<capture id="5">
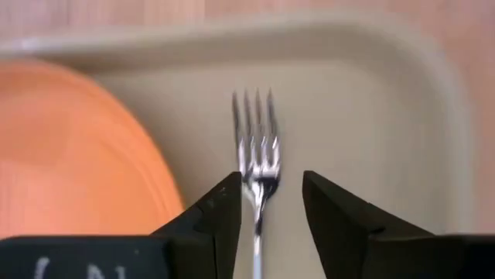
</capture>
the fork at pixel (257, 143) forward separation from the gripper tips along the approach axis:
49 millimeters
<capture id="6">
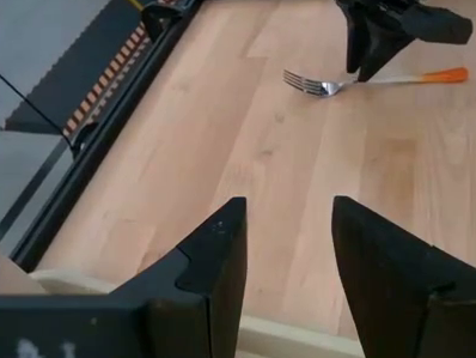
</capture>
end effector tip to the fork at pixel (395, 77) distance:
382 millimeters
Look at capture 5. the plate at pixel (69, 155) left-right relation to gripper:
left
